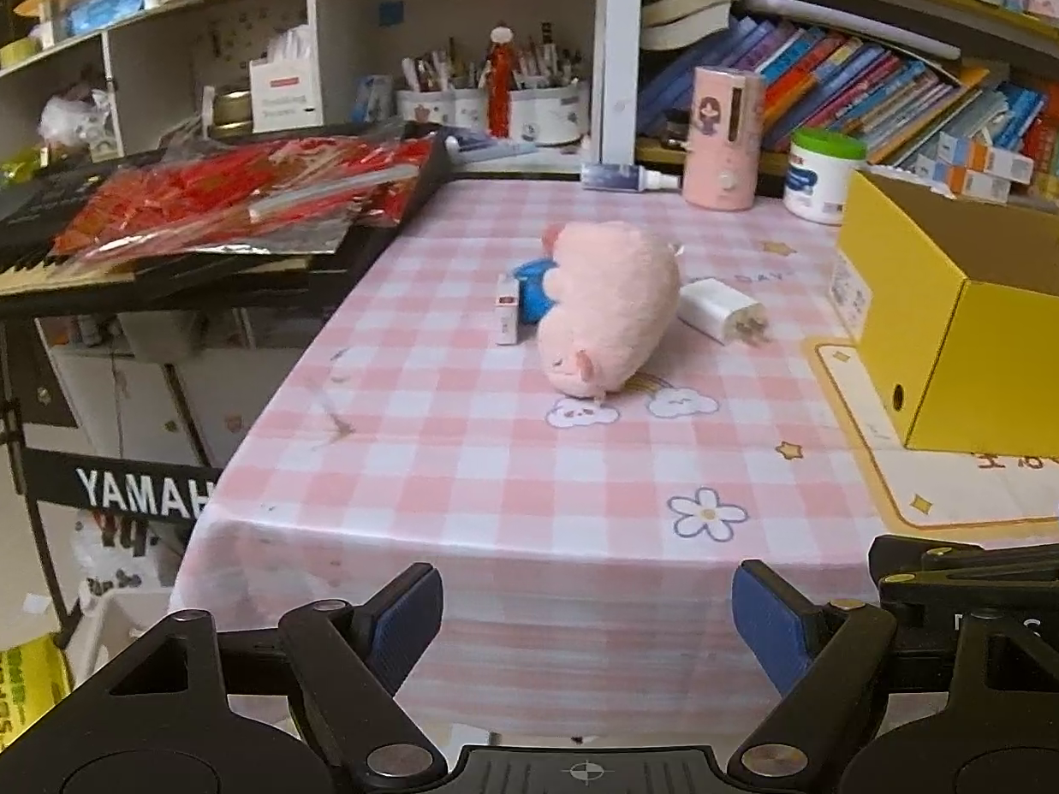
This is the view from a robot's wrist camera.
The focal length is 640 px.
Q: Towing the pink plush pig and the small bottle near [598, 178] away from the lens together, is the pink plush pig the trailing one?
A: Yes.
Q: If the yellow cardboard box near [1003, 333] swapped spots with whatever lies at the centre of the frame, would the centre item head left or right?
A: Right.
Q: Would a stick that only spans the distance from the camera to the pink plush pig be long enough to touch the small bottle near [598, 178] from the camera?
A: No.
